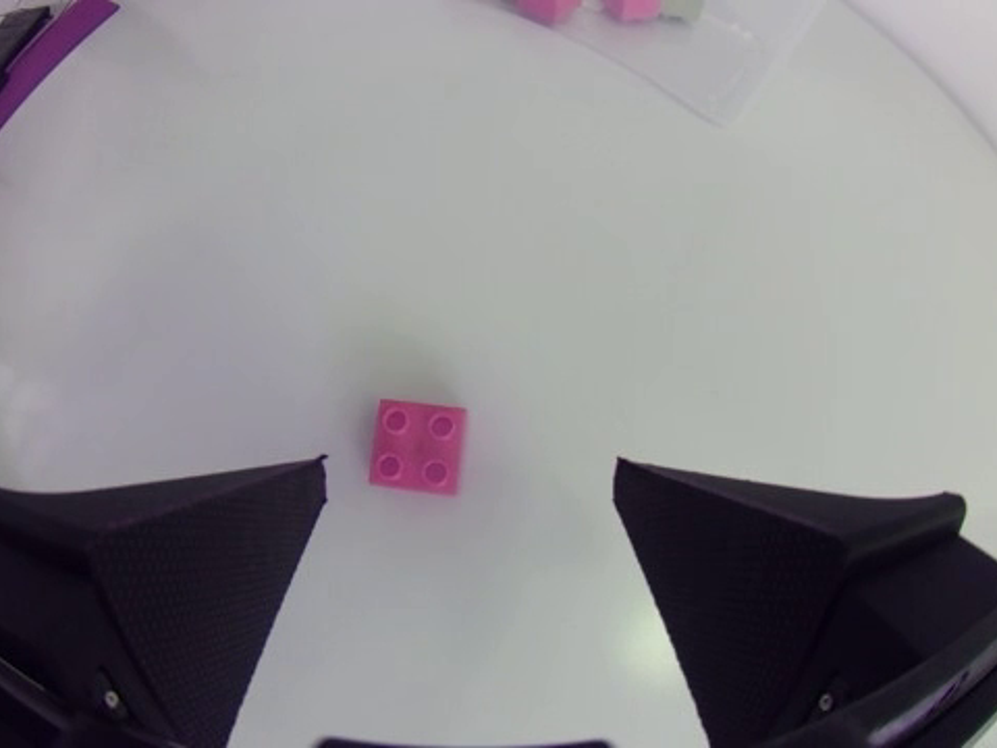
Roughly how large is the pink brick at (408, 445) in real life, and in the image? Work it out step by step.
Actual size: about 3.1 cm
Edges: (374, 442), (461, 452)
Size in the image = sqrt((461 - 374)^2 + (452 - 442)^2) = 88 px
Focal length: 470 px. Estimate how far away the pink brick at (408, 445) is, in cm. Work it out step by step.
Depth = focal length * actual size / size in the image = 470 * 3.1 / 88 = 16.6 cm
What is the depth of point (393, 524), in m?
0.172
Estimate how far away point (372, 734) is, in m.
0.145
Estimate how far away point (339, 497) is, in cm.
17.5
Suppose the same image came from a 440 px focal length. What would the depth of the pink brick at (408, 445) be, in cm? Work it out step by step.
Depth = focal length * actual size / size in the image = 440 * 3.1 / 88 = 15.5 cm
